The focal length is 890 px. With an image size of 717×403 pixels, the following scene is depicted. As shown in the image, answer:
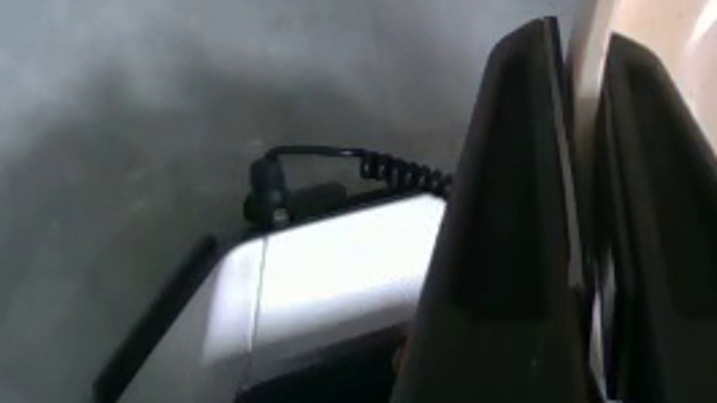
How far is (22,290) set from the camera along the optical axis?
78.8cm

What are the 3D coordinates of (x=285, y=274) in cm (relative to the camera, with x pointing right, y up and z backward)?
(-4.6, -4.7, -61.4)

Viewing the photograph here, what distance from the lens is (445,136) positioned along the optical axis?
2.964 feet

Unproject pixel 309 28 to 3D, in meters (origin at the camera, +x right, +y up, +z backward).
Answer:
(-0.045, 0.165, -0.845)

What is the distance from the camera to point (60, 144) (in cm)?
78.2

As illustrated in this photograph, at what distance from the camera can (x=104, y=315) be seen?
2.664ft

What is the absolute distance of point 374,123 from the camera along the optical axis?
0.876m

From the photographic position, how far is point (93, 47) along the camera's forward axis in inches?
30.76

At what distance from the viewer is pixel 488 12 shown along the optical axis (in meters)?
0.907

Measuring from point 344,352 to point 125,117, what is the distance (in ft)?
0.995

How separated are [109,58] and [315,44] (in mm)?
181

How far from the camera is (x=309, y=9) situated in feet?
2.765

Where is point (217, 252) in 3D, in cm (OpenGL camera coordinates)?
(-9.0, -3.2, -61.2)

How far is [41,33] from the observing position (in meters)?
0.766

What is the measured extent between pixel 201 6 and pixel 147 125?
0.115 m
